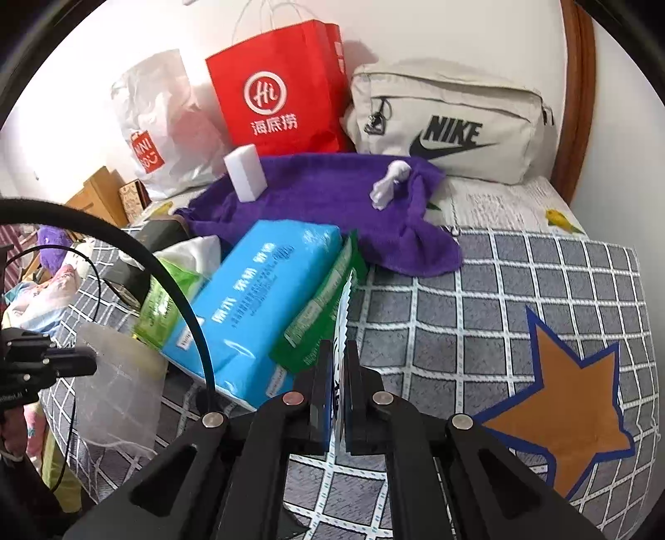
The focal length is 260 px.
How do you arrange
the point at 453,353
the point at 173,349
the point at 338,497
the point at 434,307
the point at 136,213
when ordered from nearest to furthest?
the point at 338,497
the point at 173,349
the point at 453,353
the point at 434,307
the point at 136,213

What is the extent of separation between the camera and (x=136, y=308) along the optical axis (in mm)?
253

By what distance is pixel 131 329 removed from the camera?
237 mm

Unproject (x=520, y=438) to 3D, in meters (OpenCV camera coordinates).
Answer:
(0.125, 0.107, 0.116)

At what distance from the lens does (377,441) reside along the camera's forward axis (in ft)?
0.213

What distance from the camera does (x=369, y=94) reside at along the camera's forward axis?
0.319m

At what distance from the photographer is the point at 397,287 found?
226 mm

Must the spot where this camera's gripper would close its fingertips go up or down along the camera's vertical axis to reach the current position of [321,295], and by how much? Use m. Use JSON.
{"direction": "up", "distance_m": 0.027}

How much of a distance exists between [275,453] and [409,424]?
0.039 m

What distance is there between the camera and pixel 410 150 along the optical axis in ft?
1.109

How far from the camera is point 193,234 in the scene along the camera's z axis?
0.291 metres

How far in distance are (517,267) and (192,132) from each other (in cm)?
57.7

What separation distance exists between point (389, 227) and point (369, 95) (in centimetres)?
23.8

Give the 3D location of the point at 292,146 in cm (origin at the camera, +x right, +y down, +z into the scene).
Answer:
(-8.4, -24.8, 41.5)

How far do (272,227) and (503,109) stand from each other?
38.2 cm

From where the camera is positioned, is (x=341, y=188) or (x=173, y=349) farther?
(x=341, y=188)

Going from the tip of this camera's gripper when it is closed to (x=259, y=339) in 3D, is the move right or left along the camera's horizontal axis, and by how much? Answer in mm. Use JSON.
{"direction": "left", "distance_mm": 48}

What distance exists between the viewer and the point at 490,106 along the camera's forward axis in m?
0.268

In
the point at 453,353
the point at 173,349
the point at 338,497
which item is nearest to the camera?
the point at 338,497

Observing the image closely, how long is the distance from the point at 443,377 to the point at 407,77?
0.396 metres

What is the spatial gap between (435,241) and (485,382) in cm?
13.2

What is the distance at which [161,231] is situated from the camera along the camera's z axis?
25.7 centimetres

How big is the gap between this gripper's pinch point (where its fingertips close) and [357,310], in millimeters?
93

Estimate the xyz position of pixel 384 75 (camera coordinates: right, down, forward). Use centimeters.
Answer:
(7.0, -31.5, 29.0)

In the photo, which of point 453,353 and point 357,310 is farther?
point 357,310

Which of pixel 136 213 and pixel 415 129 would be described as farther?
pixel 136 213

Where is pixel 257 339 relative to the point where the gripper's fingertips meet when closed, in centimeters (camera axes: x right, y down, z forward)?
(-4.9, -0.2, 1.5)
